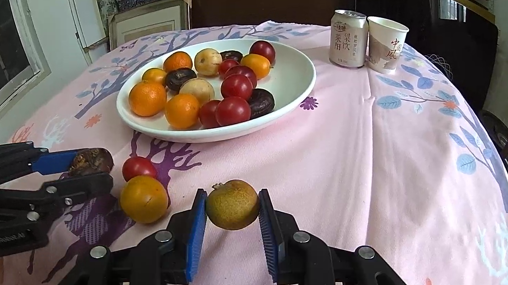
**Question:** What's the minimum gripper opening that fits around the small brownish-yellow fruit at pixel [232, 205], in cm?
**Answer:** 2.8 centimetres

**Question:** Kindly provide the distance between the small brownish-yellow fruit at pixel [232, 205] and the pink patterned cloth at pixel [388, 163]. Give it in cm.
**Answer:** 15.3 centimetres

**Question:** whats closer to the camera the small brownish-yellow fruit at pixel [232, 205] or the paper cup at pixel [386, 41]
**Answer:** the small brownish-yellow fruit

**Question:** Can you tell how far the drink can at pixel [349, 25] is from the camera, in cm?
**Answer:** 26.3 centimetres

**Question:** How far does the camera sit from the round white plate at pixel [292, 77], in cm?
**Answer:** 26.9 centimetres

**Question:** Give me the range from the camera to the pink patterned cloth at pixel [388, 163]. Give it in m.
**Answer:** 0.162 metres

